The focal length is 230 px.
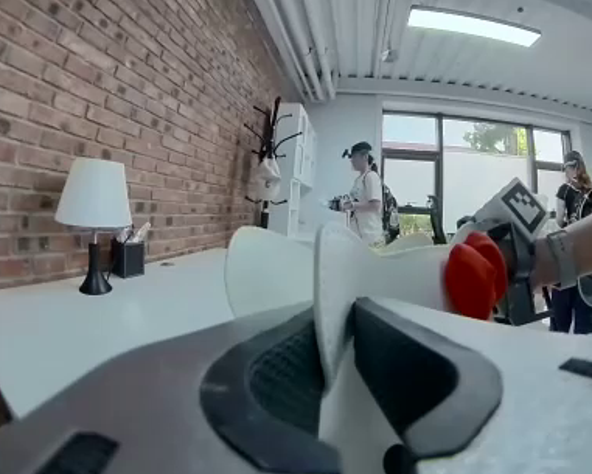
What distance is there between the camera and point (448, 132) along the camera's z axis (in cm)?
281.0

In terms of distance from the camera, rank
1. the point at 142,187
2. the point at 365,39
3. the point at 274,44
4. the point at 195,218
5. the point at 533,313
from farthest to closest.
the point at 365,39
the point at 274,44
the point at 195,218
the point at 142,187
the point at 533,313

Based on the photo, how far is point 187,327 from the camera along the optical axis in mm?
554

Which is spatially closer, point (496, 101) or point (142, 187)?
point (142, 187)

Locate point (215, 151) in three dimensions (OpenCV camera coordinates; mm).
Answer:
(-496, -491, 1334)

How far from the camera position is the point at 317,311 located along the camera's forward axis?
101mm

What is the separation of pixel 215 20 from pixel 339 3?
133.0cm

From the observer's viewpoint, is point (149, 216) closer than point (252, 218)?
Yes

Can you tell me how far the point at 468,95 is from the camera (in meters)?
2.319

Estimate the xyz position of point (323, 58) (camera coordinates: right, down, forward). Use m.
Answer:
(0.219, -1.742, 1.871)

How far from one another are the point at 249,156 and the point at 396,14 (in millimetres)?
1920

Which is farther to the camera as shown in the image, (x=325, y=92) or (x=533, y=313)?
(x=325, y=92)

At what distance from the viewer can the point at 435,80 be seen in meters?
2.373

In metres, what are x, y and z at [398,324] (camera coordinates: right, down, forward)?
(0.039, 0.036, 0.087)

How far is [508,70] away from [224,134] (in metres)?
3.456

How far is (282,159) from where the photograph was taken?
1.881m

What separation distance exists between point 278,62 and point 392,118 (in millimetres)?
1944

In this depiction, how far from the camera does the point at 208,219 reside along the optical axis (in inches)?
54.92

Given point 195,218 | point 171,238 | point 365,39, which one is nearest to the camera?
point 171,238

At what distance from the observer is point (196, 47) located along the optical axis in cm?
93.6

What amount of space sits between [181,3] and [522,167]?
4.579 metres

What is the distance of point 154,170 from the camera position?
0.938 meters

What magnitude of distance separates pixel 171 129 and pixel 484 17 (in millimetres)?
2264
